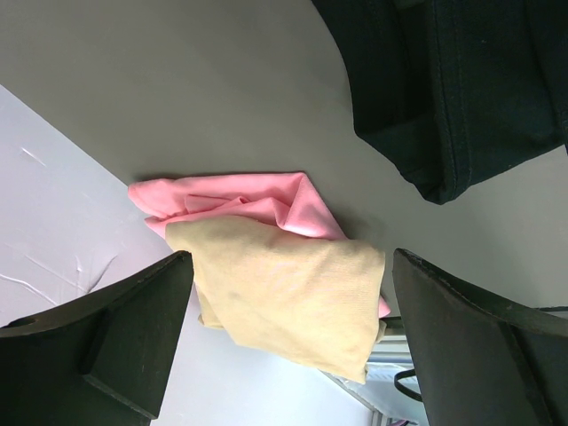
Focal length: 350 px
Where along the depth axis is the crumpled tan t-shirt seen at 284,297, counting from the camera (mm)? No need to be exact. Answer 'NOT_FOUND' if you can't see it. Answer: About 271 millimetres
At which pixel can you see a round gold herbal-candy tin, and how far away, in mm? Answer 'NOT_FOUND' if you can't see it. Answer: NOT_FOUND
Looking at this photo, is the surface at 508,58 farther from the camera than the surface at 518,271? (Y/N) Answer: N
What's the distance from my viewpoint to the surface at 74,54 (mm)? No need to be exact. Answer: About 236 millimetres
